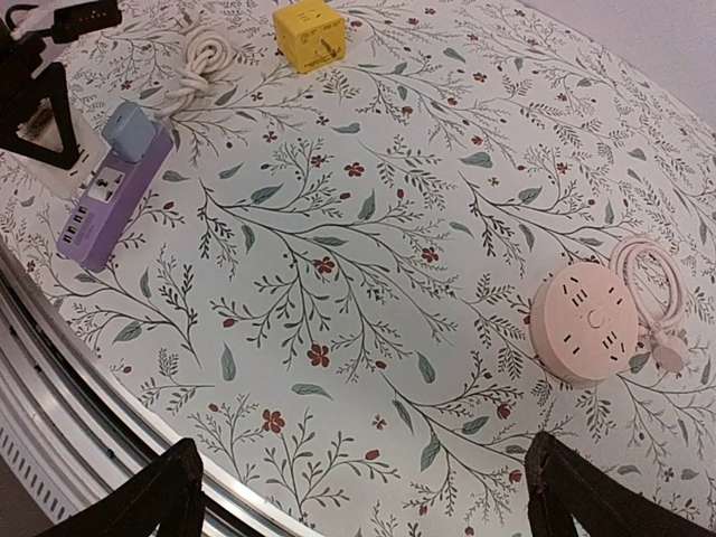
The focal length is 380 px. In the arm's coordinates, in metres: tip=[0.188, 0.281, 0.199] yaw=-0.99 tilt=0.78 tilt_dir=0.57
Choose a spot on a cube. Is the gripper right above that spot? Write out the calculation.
Cube: pixel (309, 28)
Where the gripper would land: (361, 423)
Gap right in the picture ≈ -0.045 m
Gap up in the picture ≈ 0.361 m
Picture right, in the arm's axes = (cos(yaw), sin(yaw)) = (cos(-0.99), sin(-0.99)) = (0.549, -0.836)
Picture up, in the arm's axes = (-sin(yaw), cos(yaw)) = (0.836, 0.549)
Move = gap right × picture right + gap up × picture up = -0.045 × (0.549, -0.836) + 0.361 × (0.836, 0.549) = (0.277, 0.236) m
Target = tip + move = (0.188, 0.281) + (0.277, 0.236) = (0.465, 0.517) m
Distance to move = √(0.277² + 0.236²) = 0.364 m
Lined up (within 0.02 m)? 0.364 ≥ 0.02, so no
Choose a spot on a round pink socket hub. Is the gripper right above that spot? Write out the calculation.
Round pink socket hub: pixel (583, 316)
Where the gripper would land: (361, 423)
Gap right in the picture ≈ 0.181 m
Gap up in the picture ≈ 0.070 m
Picture right, in the arm's axes = (cos(yaw), sin(yaw)) = (cos(-0.99), sin(-0.99)) = (0.549, -0.836)
Picture up, in the arm's axes = (-sin(yaw), cos(yaw)) = (0.836, 0.549)
Move = gap right × picture right + gap up × picture up = 0.181 × (0.549, -0.836) + 0.070 × (0.836, 0.549) = (0.158, -0.113) m
Target = tip + move = (0.188, 0.281) + (0.158, -0.113) = (0.346, 0.168) m
Distance to move = √(0.158² + (-0.113)²) = 0.194 m
Lined up (within 0.02 m)? 0.194 ≥ 0.02, so no
